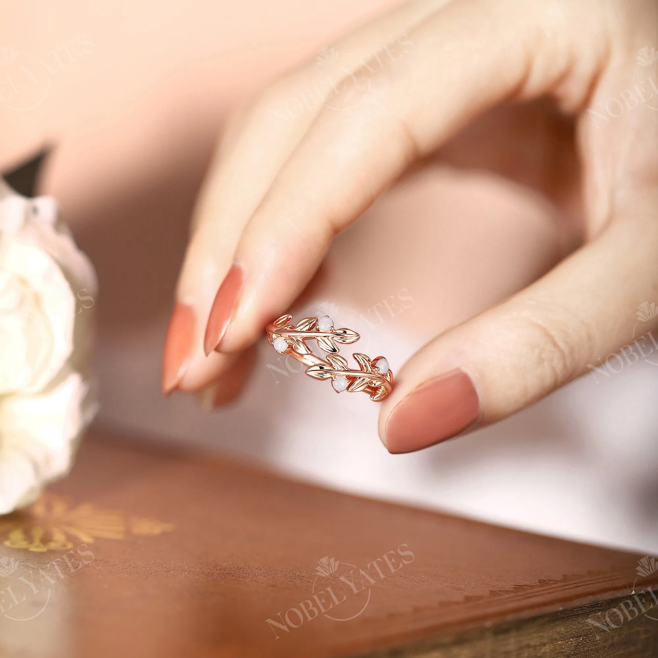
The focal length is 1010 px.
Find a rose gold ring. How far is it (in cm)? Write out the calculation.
Pixel: (335, 362)
Endpoints: (271, 323), (391, 390)
Apparent size = sqrt((391 - 271)**2 + (390 - 323)**2) = 137 px
Physical size ~ 2.0 cm
Depth = focal length * physical size / apparent size = 1010 * 2.0 / 137 = 14.7 cm
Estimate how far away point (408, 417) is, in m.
0.138
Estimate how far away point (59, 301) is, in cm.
14.2
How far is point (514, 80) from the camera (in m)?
0.159
